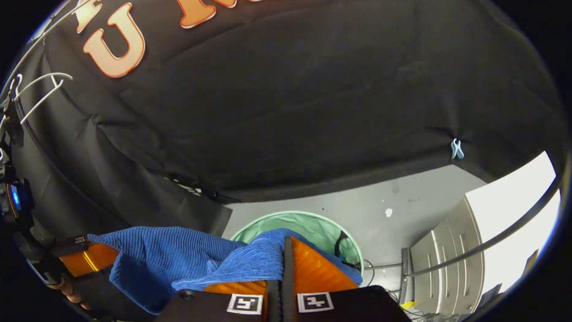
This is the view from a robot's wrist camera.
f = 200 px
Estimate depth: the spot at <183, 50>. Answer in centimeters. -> 46 cm
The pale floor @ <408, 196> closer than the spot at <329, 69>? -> No
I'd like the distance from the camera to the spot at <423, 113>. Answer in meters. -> 0.68 m
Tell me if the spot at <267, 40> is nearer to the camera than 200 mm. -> No
